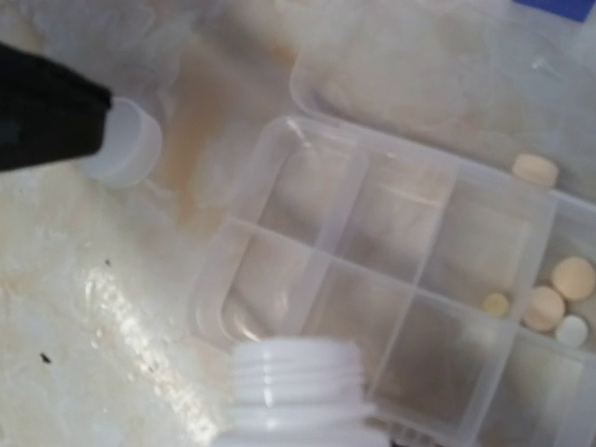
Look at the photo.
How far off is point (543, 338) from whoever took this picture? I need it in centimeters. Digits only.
11
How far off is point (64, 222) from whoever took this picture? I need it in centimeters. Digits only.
16
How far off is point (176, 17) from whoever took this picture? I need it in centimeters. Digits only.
17
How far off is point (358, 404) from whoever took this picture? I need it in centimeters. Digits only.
8
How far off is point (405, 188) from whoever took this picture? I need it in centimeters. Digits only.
13
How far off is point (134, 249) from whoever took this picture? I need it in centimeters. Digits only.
15
